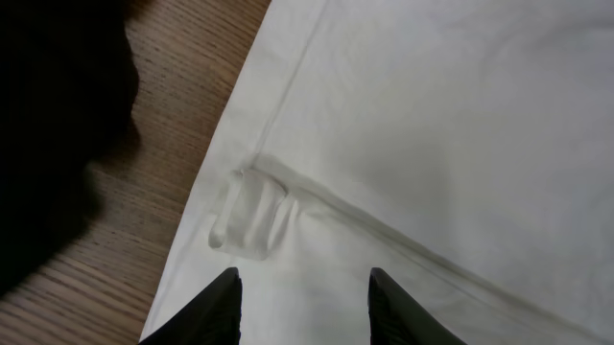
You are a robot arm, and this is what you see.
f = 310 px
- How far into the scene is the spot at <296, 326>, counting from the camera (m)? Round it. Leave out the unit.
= 0.19
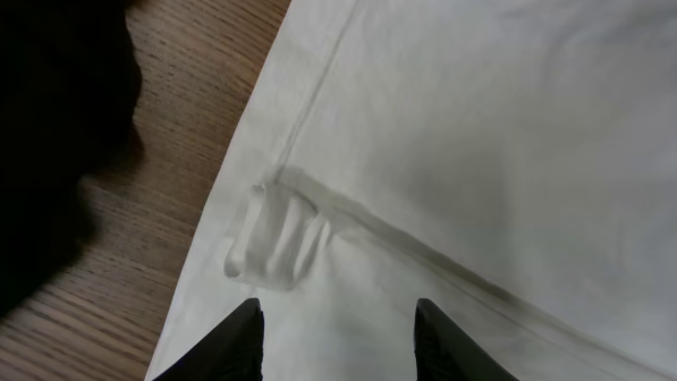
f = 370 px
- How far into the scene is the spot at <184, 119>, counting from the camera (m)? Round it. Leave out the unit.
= 0.16
